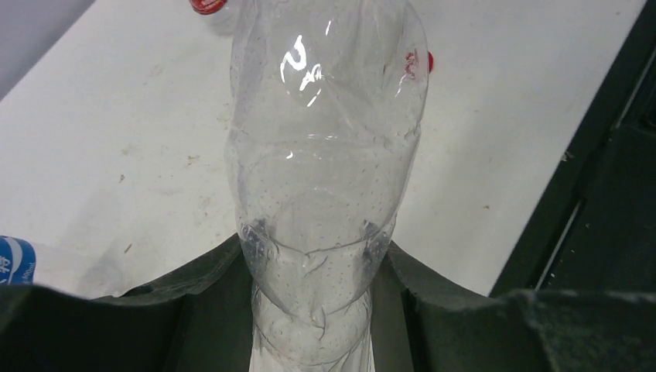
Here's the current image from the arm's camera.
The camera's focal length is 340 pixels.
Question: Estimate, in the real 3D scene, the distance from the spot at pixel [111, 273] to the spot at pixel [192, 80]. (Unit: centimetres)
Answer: 26.0cm.

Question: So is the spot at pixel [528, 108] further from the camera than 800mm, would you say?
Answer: No.

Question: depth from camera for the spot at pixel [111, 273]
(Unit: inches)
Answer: 14.8in.

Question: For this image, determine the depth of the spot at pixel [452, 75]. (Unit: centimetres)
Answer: 37.9cm.

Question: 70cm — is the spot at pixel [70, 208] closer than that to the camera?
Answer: Yes.

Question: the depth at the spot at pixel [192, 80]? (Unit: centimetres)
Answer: 44.7cm.

